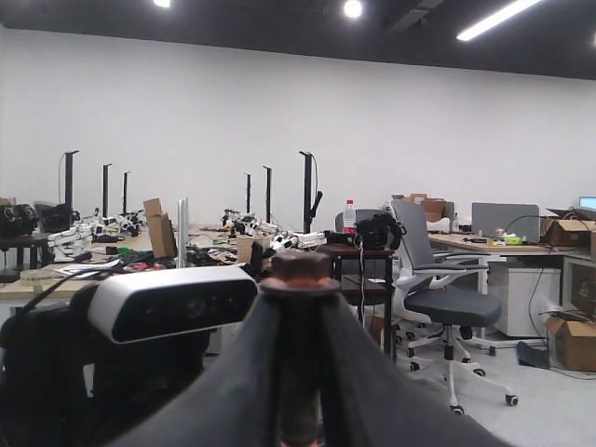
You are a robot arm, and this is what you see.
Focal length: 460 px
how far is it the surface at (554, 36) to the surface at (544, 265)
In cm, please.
336.2 cm

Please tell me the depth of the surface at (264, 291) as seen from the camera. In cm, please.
11.3 cm

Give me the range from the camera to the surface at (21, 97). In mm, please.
4413 mm

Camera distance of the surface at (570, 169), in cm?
543.5 cm

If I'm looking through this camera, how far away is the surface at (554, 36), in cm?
552.7 cm

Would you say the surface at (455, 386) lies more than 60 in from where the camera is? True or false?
True

